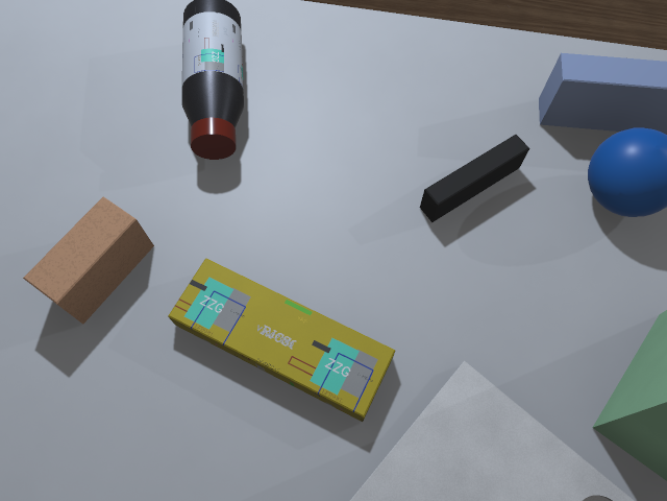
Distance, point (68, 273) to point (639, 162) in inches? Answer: 13.5
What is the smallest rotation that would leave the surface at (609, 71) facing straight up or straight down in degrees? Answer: 0
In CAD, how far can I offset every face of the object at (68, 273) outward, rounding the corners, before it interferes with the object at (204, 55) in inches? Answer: 2.5
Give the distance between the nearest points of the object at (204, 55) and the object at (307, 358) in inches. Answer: 3.1
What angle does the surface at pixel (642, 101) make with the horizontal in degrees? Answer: 90
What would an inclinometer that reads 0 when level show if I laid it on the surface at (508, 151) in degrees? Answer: 1
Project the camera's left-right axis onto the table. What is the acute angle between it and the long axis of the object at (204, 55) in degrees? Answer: 85
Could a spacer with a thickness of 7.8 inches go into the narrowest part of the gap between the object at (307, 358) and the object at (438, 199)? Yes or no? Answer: No.
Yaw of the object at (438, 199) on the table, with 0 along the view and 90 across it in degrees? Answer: 57
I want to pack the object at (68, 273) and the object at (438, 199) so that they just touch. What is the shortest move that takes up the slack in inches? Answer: 7.0
